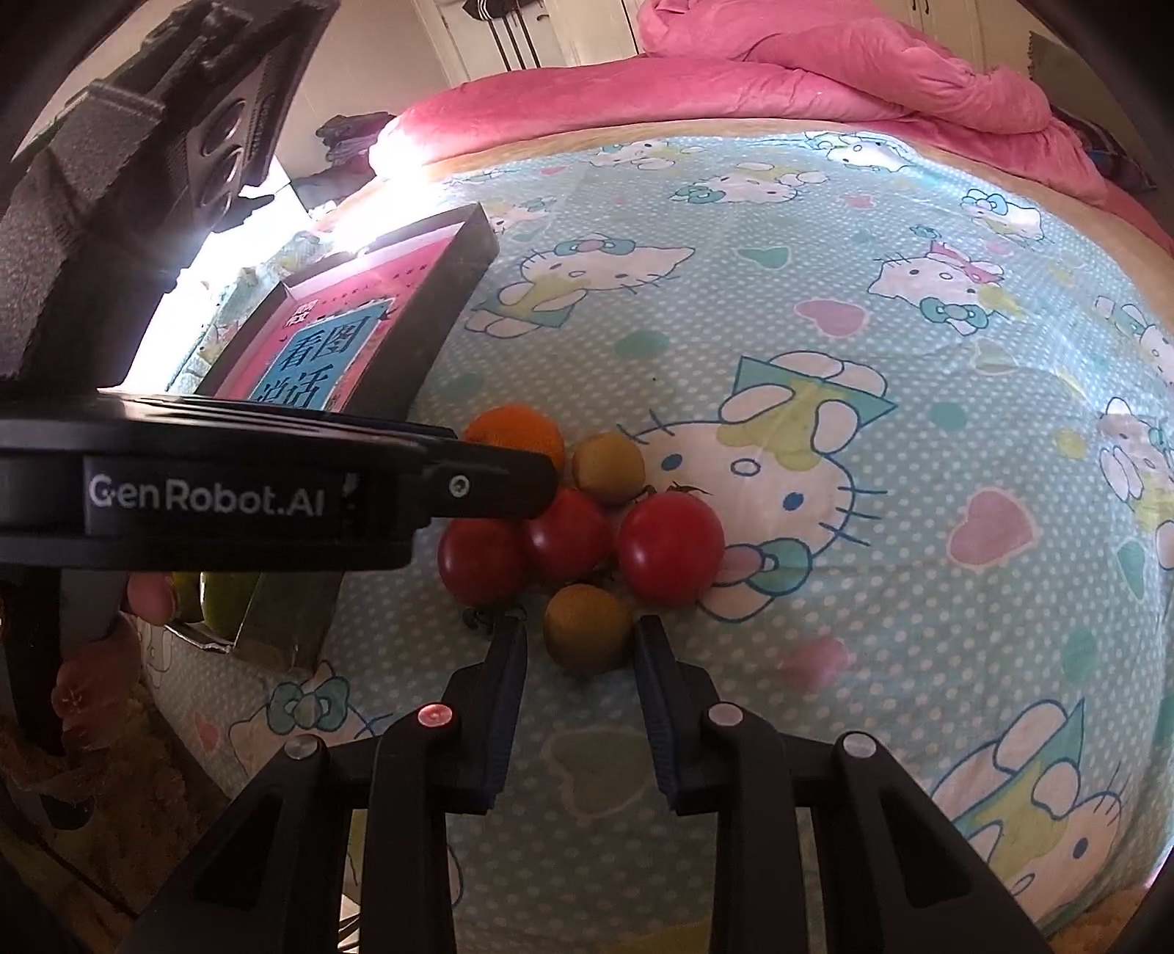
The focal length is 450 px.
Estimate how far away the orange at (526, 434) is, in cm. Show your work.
Real size ≈ 3.1 cm
Edges: (478, 416), (565, 449)
Apparent size = √((565 - 478)² + (449 - 416)²) = 93 px
Depth = focal length · real size / apparent size = 450 · 3.1 / 93 = 15.0 cm
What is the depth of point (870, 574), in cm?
10.8
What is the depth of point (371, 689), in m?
0.131
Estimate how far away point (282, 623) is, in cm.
13.0
